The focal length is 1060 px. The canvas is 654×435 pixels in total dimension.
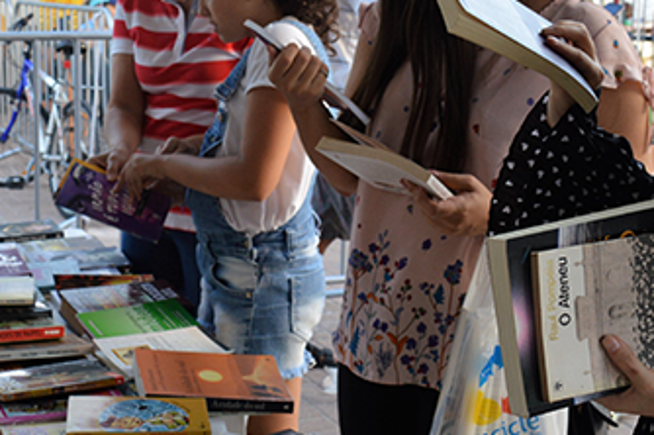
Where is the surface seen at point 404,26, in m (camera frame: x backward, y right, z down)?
(-2.00, 0.15, -0.36)

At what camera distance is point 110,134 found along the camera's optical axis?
3.08m

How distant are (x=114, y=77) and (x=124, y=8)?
0.69 feet

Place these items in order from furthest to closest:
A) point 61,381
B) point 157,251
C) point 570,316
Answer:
1. point 157,251
2. point 61,381
3. point 570,316

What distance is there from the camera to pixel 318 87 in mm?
2061

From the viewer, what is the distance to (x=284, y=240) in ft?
8.59

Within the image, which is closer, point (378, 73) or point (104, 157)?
point (378, 73)

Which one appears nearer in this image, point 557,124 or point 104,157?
point 557,124

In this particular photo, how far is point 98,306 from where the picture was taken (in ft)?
7.46

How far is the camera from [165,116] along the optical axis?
301cm

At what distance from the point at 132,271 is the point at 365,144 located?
1.02 meters

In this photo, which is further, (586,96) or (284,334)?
(284,334)

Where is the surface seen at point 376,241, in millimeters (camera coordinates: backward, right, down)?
(-2016, 94, 45)

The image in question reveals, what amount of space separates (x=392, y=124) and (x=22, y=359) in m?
0.83

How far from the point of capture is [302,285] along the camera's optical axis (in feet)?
8.69

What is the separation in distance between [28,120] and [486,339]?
676cm

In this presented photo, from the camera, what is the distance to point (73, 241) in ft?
9.58

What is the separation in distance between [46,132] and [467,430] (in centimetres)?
605

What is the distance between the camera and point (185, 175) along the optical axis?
2.56 meters

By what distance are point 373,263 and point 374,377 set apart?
0.21 metres

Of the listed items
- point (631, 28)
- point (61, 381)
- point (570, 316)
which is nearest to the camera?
point (570, 316)

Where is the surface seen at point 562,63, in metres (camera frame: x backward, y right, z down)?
(-1.33, 0.30, -0.19)

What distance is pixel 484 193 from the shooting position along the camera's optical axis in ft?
5.92
